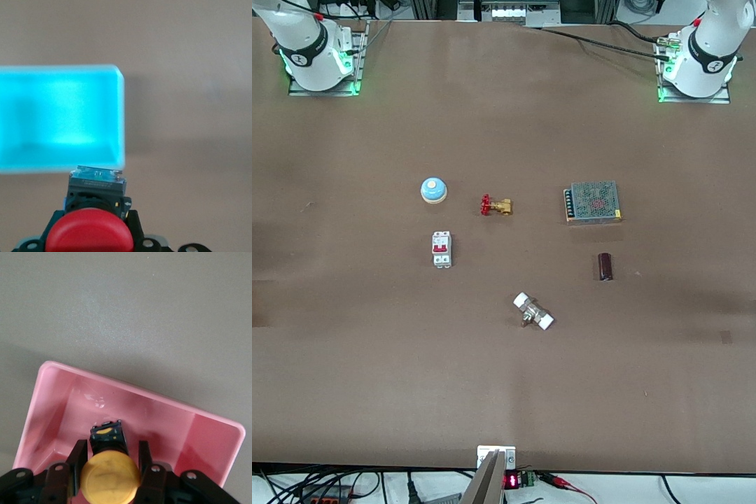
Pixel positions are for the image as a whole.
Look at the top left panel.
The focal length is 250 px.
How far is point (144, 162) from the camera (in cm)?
35.1
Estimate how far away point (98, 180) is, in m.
0.15
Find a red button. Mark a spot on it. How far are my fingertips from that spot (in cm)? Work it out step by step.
Where the fingertips would meet: pixel (96, 224), depth ≈ 16.4 cm
Red button: pixel (89, 244), depth ≈ 10.8 cm
Ahead = object depth - fingertip depth = 10.8 - 16.4 = -5.6 cm
Right of the fingertips ≈ 0.1 cm
Down from the fingertips ≈ -1.3 cm
Straight-line distance = sqrt(ahead^2 + right^2 + down^2) = sqrt((-5.6)^2 + 0.1^2 + (-1.3)^2) = 5.7 cm
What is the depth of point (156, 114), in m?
0.34
